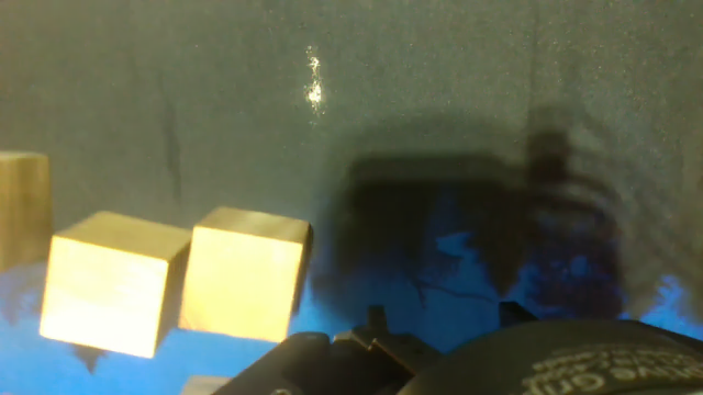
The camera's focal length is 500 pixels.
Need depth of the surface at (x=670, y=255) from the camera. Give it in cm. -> 34.4 centimetres.
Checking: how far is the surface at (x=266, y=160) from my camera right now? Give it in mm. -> 318 millimetres.
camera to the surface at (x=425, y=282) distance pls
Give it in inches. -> 13.3 inches.
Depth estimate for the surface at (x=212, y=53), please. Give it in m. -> 0.306 metres.
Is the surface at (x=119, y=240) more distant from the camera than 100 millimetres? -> Yep.
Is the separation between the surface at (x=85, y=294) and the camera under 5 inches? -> Nope.
